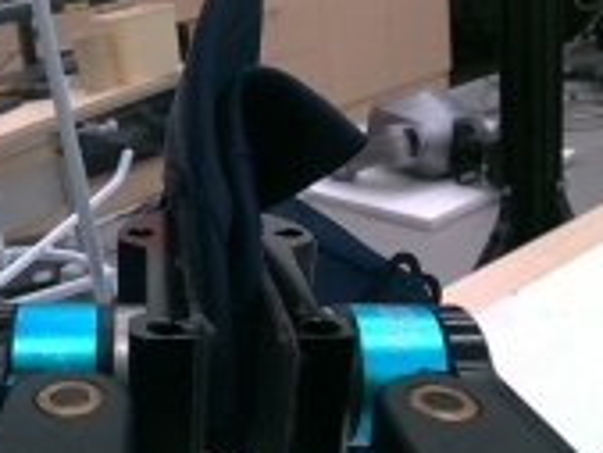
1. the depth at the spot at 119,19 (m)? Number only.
1.63
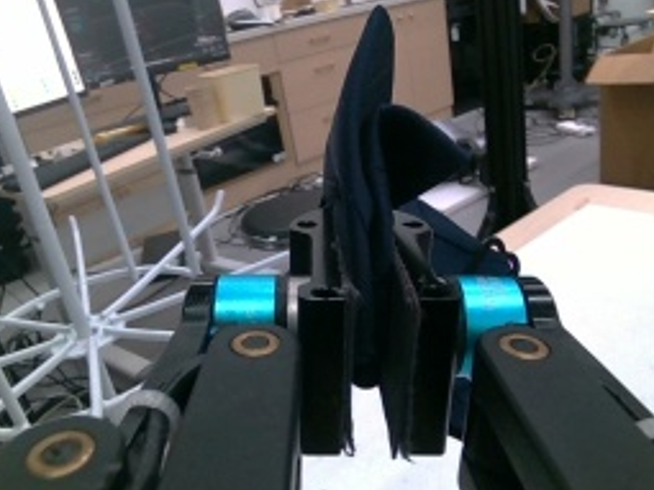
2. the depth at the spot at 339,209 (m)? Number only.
0.10
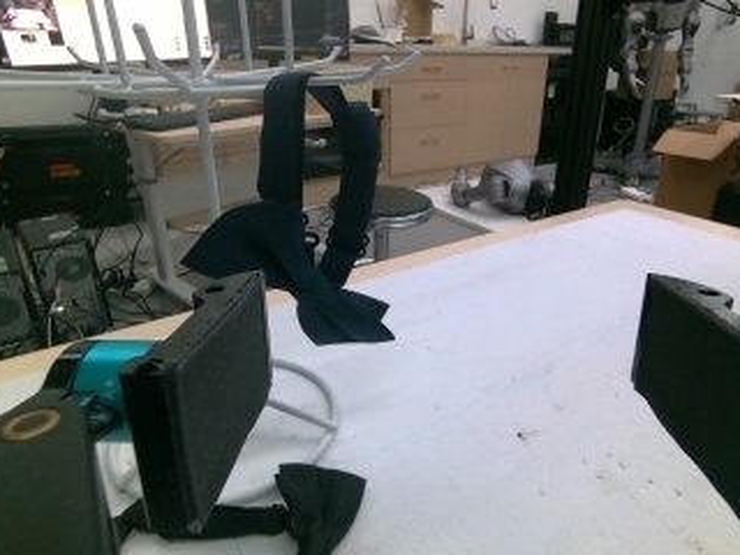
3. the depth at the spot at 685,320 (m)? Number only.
0.08
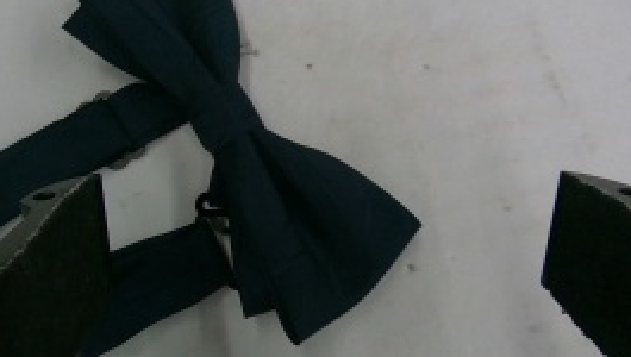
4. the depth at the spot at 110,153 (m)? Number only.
0.14
